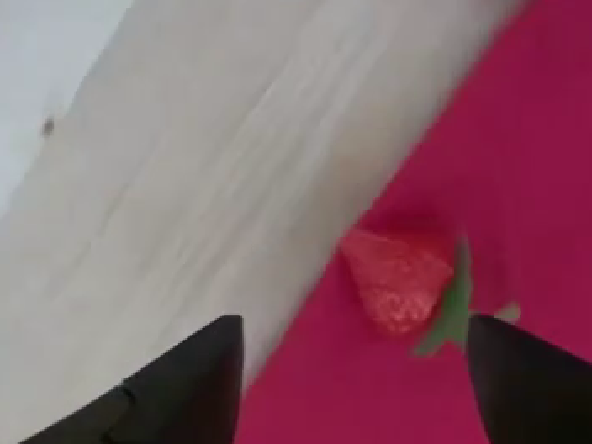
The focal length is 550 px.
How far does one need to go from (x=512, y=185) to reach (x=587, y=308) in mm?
52

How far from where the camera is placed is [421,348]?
17.6cm

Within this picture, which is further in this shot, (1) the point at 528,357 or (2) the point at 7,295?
(2) the point at 7,295

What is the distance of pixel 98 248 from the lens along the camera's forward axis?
176 mm

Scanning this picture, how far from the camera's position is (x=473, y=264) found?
17.7cm

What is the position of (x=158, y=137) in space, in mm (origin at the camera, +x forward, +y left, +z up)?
(173, 43, 26)

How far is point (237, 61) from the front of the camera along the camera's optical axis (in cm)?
17.2

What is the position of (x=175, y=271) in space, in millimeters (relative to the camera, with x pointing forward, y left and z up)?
(178, 39, -16)

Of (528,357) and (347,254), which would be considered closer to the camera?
(528,357)

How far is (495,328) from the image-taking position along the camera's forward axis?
0.310 feet

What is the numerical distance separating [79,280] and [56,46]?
0.072 meters

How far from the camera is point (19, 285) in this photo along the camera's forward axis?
0.176 metres

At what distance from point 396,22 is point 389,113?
0.028 m

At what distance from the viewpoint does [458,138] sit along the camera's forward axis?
6.75 inches

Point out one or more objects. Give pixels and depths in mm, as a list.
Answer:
- small red strawberry (402, 283): 162 mm

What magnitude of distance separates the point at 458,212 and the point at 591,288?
0.055 metres

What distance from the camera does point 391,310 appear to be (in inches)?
6.38
